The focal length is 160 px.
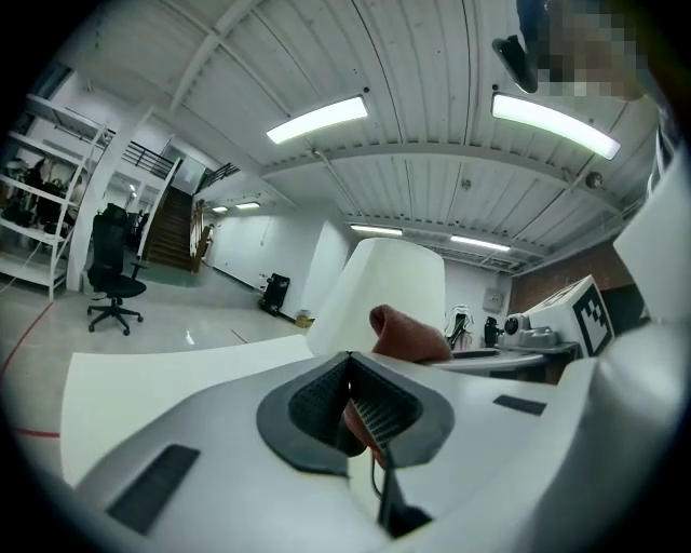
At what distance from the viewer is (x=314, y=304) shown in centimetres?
370.0

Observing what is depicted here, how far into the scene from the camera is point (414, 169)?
1.981 m

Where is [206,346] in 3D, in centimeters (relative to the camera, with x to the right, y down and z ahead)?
(-163.6, 84.2, 147.6)

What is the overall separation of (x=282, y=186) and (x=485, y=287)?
578.1 cm

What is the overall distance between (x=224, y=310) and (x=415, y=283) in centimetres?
344.9

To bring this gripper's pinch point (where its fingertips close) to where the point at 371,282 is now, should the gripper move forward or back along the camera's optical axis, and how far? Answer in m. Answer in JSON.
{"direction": "forward", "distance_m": 0.081}

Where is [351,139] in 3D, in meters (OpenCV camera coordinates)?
(0.068, -1.764, 1.772)

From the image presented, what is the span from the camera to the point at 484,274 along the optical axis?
377.3 cm

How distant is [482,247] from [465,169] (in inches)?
99.73

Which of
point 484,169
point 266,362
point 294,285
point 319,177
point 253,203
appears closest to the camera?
point 266,362

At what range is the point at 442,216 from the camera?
2859mm

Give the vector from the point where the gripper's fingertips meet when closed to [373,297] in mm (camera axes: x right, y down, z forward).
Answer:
(23, -27, 74)

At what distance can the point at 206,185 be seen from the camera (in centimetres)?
405.0

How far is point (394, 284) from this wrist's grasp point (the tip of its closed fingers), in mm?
97

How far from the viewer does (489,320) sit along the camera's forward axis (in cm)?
250.2

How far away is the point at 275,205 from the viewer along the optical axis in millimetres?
4081

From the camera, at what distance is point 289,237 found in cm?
368.0

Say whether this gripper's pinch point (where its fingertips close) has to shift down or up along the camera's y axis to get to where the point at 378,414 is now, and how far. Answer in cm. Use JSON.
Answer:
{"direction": "down", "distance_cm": 3.8}

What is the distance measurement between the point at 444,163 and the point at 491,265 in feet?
11.206

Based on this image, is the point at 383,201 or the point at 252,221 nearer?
the point at 383,201

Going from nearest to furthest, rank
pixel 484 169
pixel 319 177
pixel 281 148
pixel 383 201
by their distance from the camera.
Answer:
pixel 484 169
pixel 281 148
pixel 319 177
pixel 383 201

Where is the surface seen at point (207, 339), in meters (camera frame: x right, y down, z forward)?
(-1.726, 0.814, 1.593)

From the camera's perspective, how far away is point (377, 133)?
1574 millimetres

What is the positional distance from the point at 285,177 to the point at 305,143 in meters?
1.109

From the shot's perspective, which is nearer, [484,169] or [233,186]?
[484,169]

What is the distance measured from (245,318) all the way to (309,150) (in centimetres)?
291.2
